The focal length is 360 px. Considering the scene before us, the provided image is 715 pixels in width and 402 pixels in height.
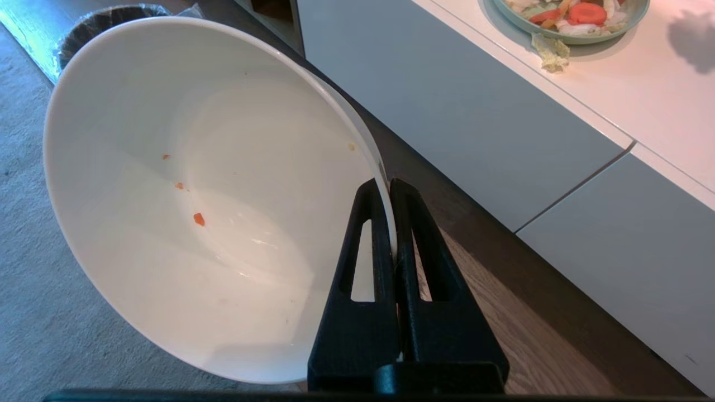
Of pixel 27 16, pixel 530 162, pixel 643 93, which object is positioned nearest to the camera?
pixel 643 93

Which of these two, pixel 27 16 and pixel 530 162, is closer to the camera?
pixel 530 162

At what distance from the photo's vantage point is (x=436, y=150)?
2.187 ft

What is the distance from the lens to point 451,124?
581 mm

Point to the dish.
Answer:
(195,196)

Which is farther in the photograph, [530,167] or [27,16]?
[27,16]

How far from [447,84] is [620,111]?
8.58 inches

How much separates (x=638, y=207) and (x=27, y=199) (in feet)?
3.670

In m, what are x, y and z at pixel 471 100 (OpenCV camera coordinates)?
(0.160, -0.145, 0.507)

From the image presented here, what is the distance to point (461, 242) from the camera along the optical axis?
0.767 meters

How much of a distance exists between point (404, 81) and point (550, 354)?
1.916 feet

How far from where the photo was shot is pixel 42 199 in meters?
0.779

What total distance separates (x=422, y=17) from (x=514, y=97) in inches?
6.32

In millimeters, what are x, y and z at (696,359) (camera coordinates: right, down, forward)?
(497, 230, 524)

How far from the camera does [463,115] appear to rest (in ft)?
1.778

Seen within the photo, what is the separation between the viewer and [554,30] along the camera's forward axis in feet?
1.399

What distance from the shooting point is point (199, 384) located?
25.01 inches

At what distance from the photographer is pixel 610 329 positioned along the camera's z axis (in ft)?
2.324
